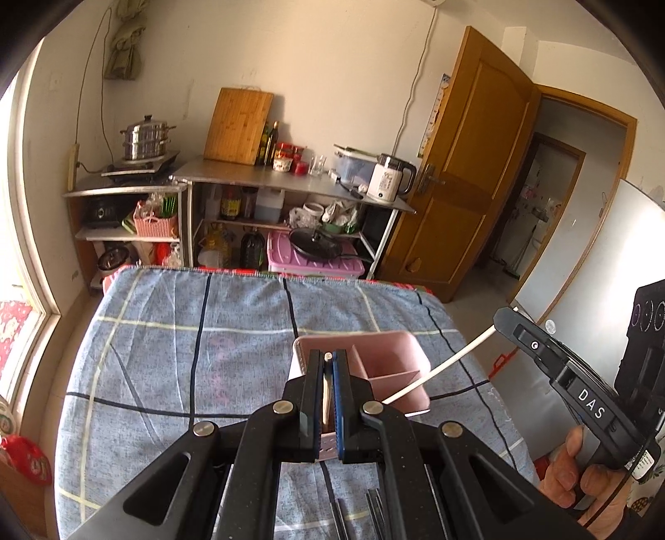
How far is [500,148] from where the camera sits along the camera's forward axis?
1.167 metres

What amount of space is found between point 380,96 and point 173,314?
5.204 feet

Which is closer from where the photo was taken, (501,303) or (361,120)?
(361,120)

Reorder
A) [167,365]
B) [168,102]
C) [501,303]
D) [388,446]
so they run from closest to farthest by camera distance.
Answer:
[388,446] < [167,365] < [168,102] < [501,303]

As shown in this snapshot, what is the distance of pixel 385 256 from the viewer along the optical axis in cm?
157.2

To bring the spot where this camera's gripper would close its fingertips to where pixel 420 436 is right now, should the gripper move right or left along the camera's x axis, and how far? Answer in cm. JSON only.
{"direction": "right", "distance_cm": 3.0}

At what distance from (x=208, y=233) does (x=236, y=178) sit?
0.482 m

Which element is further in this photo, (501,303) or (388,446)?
(501,303)

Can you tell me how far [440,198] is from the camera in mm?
1348

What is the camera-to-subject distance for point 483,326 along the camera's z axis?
6.432 feet

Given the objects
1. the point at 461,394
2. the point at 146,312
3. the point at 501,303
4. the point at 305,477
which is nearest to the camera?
the point at 305,477

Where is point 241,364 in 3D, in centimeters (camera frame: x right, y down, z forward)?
(-13.2, 10.9, 35.5)

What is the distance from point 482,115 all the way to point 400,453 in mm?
1674

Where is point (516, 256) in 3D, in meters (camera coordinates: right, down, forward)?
(2.864, -0.536, 3.128)

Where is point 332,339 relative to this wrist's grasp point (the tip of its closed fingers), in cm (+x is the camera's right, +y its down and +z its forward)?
(0.4, 1.7, 13.8)

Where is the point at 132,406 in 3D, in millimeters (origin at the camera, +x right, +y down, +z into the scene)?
(-266, 156, 241)

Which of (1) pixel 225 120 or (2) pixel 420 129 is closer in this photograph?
(1) pixel 225 120

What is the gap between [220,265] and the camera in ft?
4.699

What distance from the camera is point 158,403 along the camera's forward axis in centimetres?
26.3

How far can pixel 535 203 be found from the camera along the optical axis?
102.79 inches

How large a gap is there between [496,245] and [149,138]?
369.3 centimetres

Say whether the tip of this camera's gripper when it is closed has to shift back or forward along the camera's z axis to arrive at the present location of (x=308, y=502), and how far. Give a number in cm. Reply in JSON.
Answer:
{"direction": "forward", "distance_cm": 9.4}

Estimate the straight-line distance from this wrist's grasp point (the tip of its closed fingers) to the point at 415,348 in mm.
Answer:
195

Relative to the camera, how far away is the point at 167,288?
422 mm

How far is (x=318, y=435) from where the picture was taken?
0.073 m

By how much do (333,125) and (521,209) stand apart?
2919mm

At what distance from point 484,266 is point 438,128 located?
2495mm
